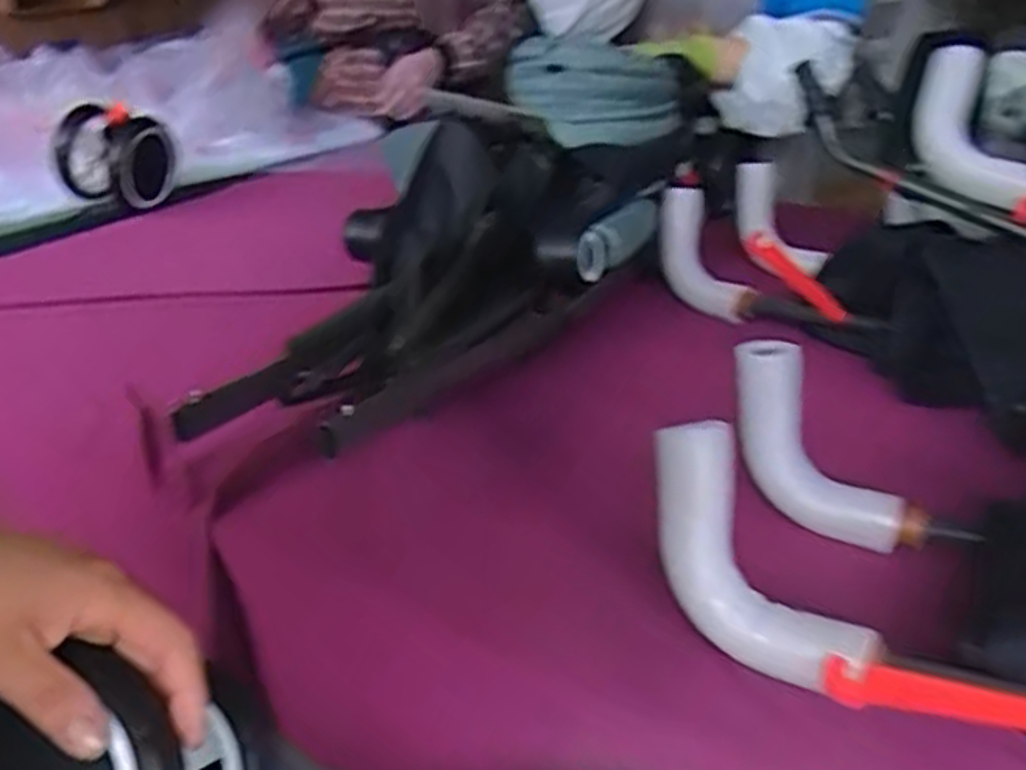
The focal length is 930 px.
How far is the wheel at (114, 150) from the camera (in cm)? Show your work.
Edge pixels: (53, 157), (175, 157)
Real size ≈ 17.0 cm
Size in the image = 175 - 53 = 122 px
Depth = focal length · real size / size in the image = 930 · 17.0 / 122 = 129.6 cm
